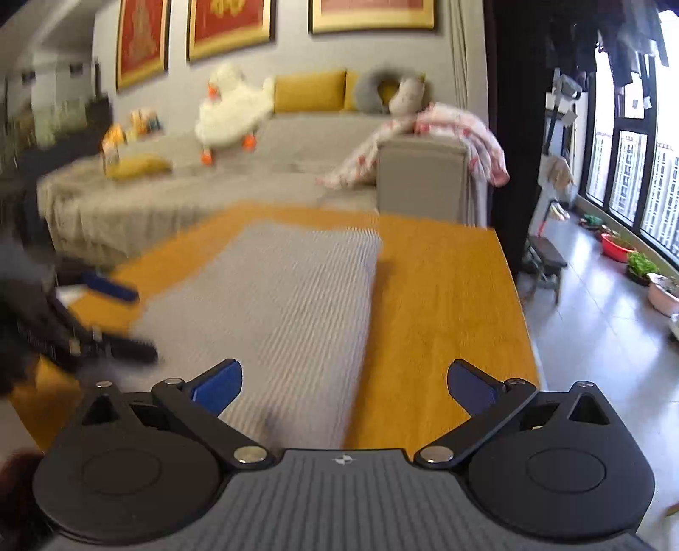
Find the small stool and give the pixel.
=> (547, 263)
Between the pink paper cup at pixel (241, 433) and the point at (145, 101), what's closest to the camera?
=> Not in this picture
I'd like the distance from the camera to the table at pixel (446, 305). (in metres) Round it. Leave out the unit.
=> 0.3
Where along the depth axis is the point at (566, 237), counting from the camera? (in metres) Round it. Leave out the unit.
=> 2.1
